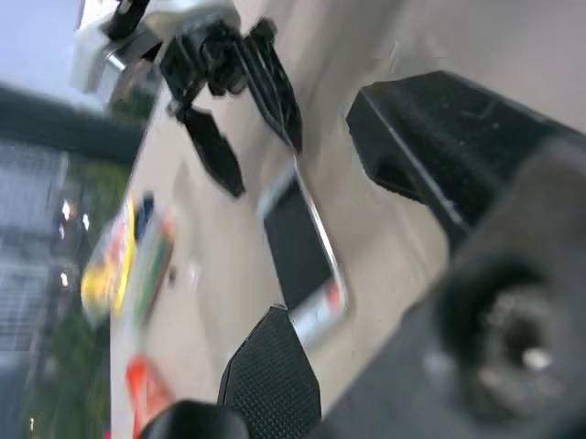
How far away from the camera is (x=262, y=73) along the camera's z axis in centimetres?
20.2

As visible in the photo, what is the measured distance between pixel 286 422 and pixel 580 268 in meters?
0.058

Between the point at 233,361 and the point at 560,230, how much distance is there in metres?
0.076

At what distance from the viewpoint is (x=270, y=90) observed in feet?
0.660

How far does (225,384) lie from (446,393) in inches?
2.28

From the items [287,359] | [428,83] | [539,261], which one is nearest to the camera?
[539,261]

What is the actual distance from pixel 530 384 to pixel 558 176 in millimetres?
17

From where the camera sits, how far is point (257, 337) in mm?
89

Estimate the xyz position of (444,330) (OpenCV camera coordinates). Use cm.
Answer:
(1.3, 0.9, 3.0)

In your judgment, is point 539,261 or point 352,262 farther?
point 352,262

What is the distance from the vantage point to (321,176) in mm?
222

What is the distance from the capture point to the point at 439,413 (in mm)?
33

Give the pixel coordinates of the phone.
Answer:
(298, 246)

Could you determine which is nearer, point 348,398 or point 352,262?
point 348,398

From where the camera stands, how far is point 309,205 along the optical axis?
22.6cm

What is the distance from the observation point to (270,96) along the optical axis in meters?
0.200

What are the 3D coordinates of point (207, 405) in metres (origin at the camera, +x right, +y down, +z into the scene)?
(-0.010, 0.021, 0.040)

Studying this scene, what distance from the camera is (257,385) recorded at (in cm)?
7.8
